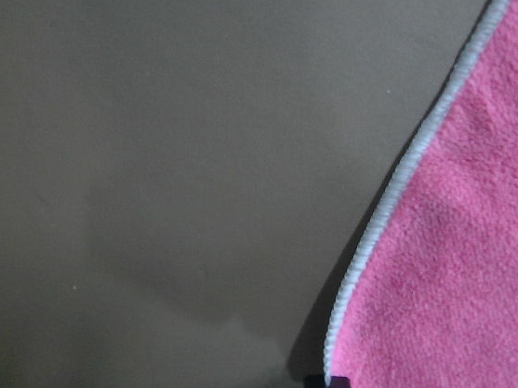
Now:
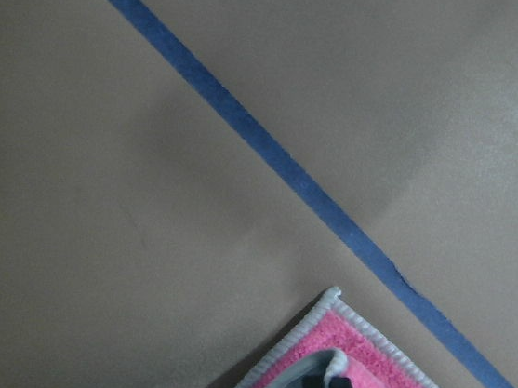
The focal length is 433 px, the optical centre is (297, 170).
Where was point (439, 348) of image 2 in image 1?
out of view
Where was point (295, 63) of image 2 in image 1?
out of view
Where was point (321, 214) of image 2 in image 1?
out of view
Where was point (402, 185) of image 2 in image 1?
out of view
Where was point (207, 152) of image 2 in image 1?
out of view
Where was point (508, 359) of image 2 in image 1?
out of view
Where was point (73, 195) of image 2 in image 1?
out of view
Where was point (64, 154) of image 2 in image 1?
out of view
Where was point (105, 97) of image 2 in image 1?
out of view
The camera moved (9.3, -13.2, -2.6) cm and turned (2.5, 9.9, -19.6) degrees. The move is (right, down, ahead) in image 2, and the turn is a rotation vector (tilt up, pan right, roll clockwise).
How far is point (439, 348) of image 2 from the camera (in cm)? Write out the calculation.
Same point in image 1: out of view, so can't triangulate
Depth by eye ≈ 21.0 cm
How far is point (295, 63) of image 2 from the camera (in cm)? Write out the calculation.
Same point in image 1: out of view, so can't triangulate
Depth by eye ≈ 19.8 cm
